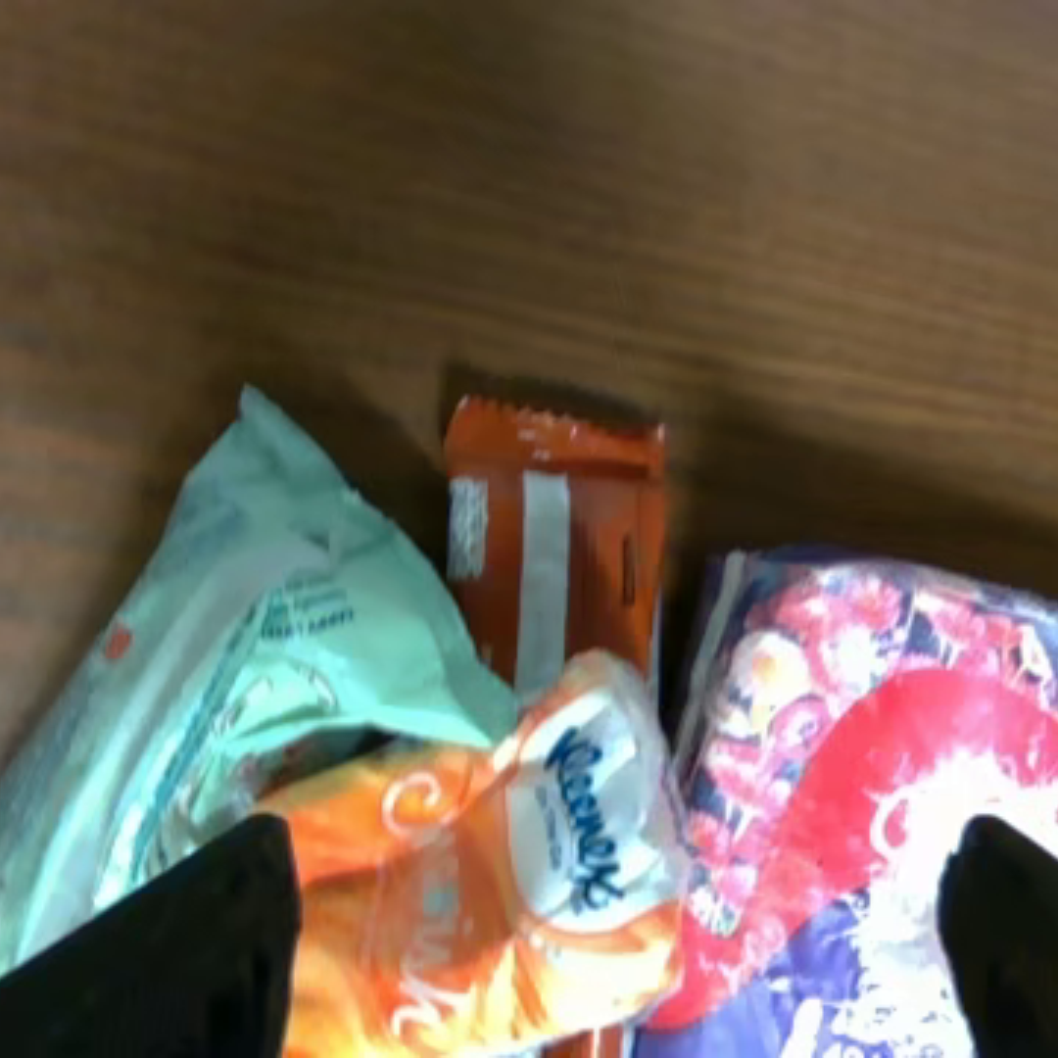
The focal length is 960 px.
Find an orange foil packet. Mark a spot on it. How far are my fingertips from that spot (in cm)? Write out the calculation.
Where the fingertips would meet: at (610, 867), depth: about 9.5 cm
Orange foil packet: at (556, 474), depth: about 19.4 cm
Ahead = object depth - fingertip depth = 19.4 - 9.5 = 9.9 cm
Right of the fingertips: about -1.2 cm
Down from the fingertips: about -4.5 cm
Total distance = sqrt(ahead^2 + right^2 + down^2) = sqrt(9.9^2 + (-1.2)^2 + (-4.5)^2) = 10.9 cm
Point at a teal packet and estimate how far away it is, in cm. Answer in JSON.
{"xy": [280, 650], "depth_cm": 14.4}
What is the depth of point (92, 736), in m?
0.141
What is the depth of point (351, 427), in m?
0.194
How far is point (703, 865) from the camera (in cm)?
17.2
